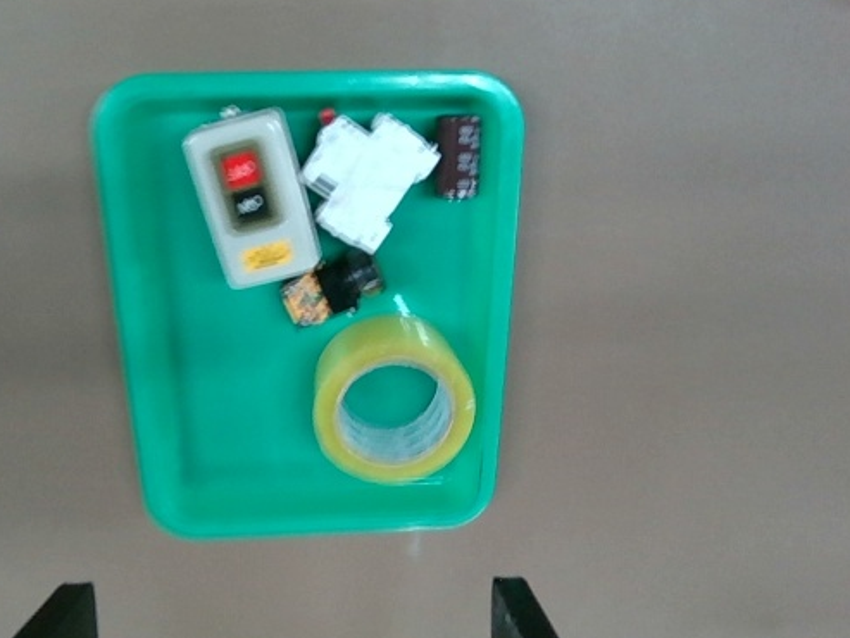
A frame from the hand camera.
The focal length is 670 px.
The green tray near (x=218, y=362): lateral and vertical shift needed to align the TCP?
Answer:
Left: 0.08m / up: 0.02m.
Where along the depth axis is the green tray near (x=218, y=362), counting from the camera?
Answer:
0.49m.
How far forward along the gripper's pointing direction does the tape near (x=416, y=449) sit relative to the gripper's fingertips?
Answer:
0.32m.
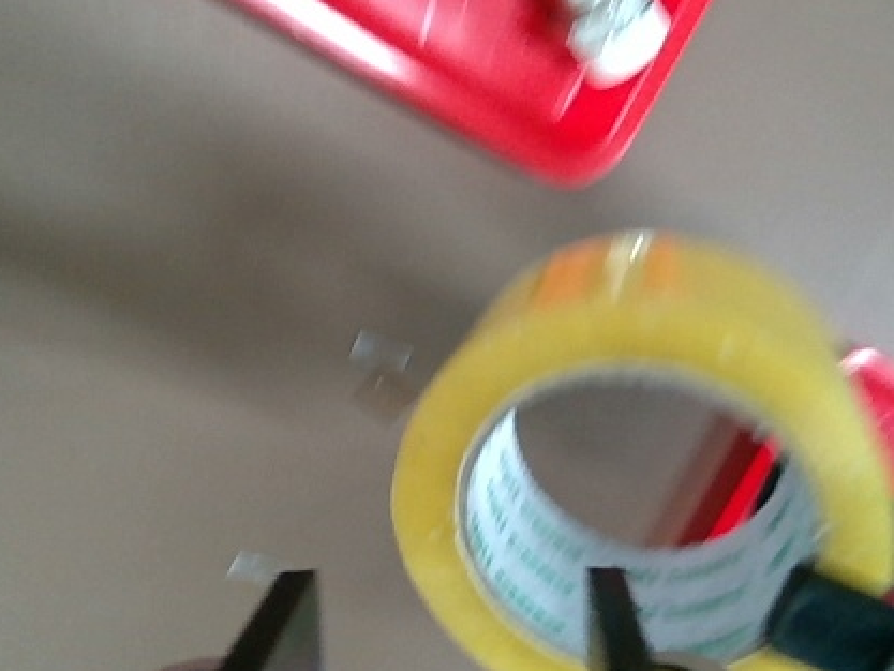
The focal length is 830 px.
The tape near (x=644, y=307): lateral and vertical shift needed to align the TCP?
Answer:
Right: 0.05m / up: 0.05m.
Where along the depth axis is the tape near (x=644, y=307), counting from the camera?
Answer:
0.22m.
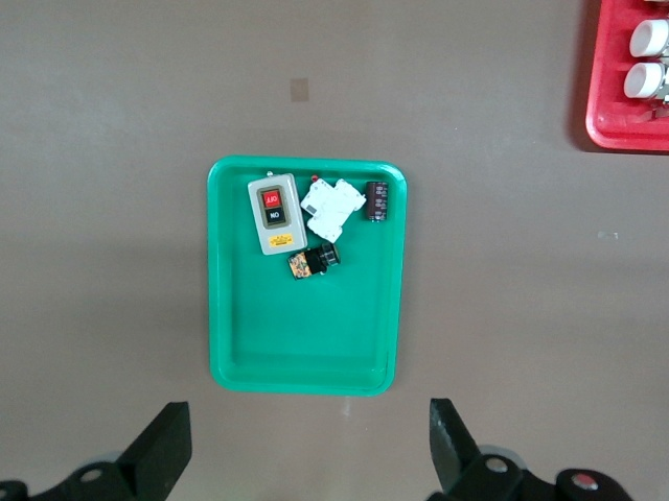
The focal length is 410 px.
Where along the depth axis is the green tray near (x=315, y=334), counting from the camera?
Answer:
0.60m.
